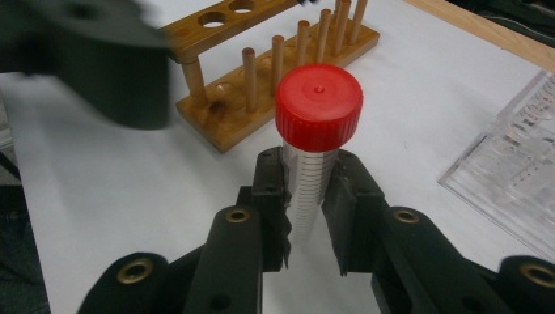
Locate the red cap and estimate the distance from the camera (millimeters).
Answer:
(318, 140), 55 millimeters

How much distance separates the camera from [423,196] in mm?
223

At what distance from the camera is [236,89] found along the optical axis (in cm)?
27.2

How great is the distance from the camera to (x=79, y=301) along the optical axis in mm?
174

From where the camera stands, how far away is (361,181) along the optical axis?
8.0 cm

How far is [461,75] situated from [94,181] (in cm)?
37.8

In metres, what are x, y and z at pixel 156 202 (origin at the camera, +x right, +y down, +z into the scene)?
(-0.092, 0.035, 0.217)

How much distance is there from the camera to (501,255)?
0.196m

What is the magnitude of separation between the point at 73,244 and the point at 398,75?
335mm

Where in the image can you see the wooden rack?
[262,79]

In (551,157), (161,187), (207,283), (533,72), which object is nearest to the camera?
(207,283)

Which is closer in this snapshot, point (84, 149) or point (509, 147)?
point (509, 147)

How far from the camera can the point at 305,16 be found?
387mm

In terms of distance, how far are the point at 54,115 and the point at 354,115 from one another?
0.314 metres

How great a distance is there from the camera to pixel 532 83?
7.68 inches

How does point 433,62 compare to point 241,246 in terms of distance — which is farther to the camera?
point 433,62

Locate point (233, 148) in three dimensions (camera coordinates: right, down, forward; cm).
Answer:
(-3.8, -0.7, 25.0)

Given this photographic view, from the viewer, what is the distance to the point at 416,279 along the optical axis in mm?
51

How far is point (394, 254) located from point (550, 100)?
0.681 feet

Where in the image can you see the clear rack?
(511, 177)
